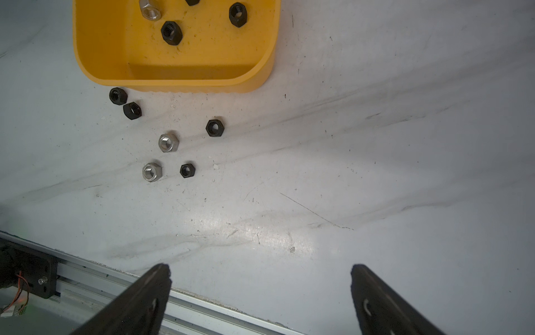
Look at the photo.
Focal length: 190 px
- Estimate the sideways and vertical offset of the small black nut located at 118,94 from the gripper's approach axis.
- 219 mm left / 54 mm up.
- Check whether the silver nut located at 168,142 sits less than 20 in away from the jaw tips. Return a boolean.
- True
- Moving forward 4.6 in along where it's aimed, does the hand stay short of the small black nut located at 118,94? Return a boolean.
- True
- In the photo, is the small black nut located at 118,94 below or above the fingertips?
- Above.
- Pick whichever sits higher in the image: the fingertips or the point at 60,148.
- The point at 60,148.
